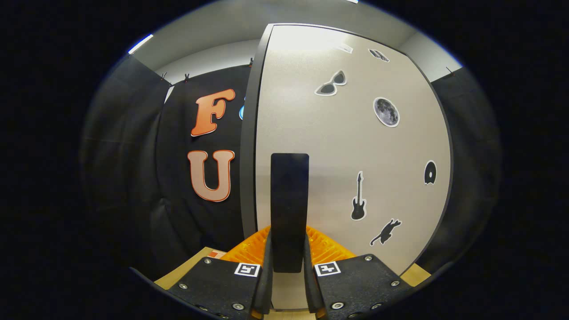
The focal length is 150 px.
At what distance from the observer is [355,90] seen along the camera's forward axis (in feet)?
0.48

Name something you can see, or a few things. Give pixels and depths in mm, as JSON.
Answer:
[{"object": "moon", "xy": [386, 111], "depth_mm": 147}, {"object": "guitar", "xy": [358, 198], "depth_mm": 149}, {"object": "black cloth wall", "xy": [178, 213], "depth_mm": 573}, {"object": "shoe cabinet door", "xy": [355, 146], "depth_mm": 149}, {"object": "tall black handle", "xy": [289, 209], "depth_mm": 116}, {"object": "cat", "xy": [385, 231], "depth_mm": 149}]

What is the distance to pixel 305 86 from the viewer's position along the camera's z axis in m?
0.15

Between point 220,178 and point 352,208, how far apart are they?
550 mm

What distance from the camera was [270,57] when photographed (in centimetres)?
14.8

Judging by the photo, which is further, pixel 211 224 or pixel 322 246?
pixel 211 224

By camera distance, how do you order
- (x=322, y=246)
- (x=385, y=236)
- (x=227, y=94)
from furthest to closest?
(x=227, y=94) > (x=385, y=236) > (x=322, y=246)

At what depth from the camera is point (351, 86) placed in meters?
0.15

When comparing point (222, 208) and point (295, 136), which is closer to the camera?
point (295, 136)

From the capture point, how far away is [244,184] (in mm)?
150

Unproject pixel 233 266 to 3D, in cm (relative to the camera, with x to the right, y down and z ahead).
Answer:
(-3.1, 6.5, 5.9)

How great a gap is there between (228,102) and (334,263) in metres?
0.70

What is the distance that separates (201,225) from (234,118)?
61.0 centimetres

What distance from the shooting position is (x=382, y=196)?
0.15 metres

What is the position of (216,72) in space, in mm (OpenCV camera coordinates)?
(-397, -589, 566)

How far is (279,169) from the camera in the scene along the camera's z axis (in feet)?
0.38

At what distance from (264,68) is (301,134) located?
11.8 centimetres

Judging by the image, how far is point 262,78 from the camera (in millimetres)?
149
